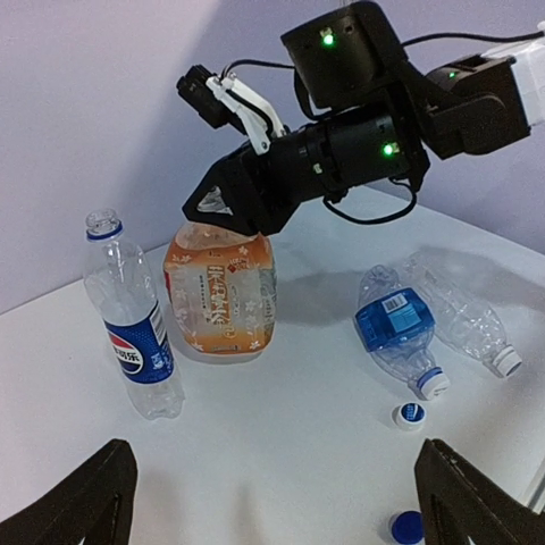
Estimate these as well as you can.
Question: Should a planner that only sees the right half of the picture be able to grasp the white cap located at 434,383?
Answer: yes

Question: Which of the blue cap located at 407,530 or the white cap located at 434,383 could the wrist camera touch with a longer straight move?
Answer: the white cap

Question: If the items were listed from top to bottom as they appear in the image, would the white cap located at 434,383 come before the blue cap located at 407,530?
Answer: yes

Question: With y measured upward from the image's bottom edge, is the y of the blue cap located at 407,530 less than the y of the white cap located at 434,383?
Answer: yes

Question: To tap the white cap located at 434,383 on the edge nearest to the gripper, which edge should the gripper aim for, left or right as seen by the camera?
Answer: left

